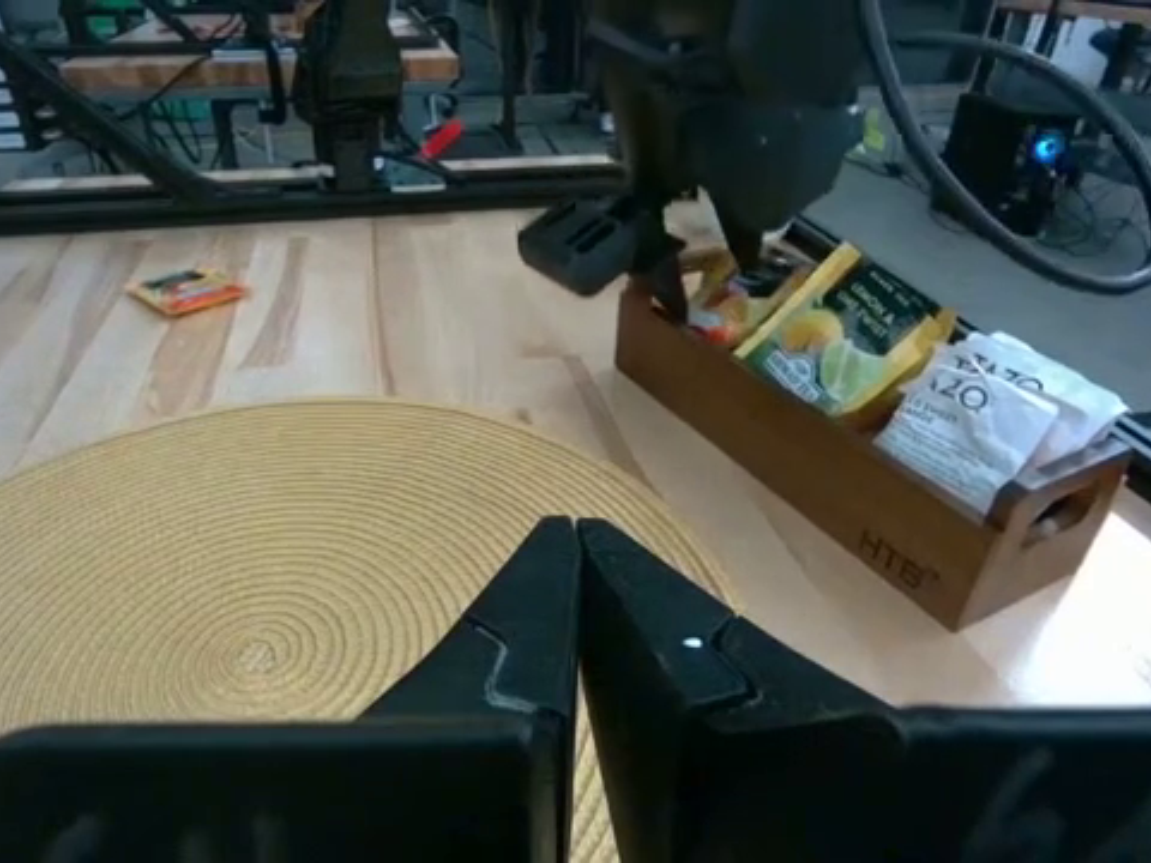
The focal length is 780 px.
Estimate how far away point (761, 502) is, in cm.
36.3
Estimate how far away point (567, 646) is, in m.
0.069
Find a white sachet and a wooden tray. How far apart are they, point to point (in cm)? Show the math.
White sachet: at (967, 430), depth ≈ 28.0 cm
Wooden tray: at (967, 564), depth ≈ 28.2 cm
Offset in the image plane ≈ 4.9 cm
Depth offset = 28.2 - 28.0 = 0.2 cm
Distance = √(offset in the image plane² + depth offset²) = √(4.9² + 0.2²) = 4.9 cm
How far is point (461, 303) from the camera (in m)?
0.555
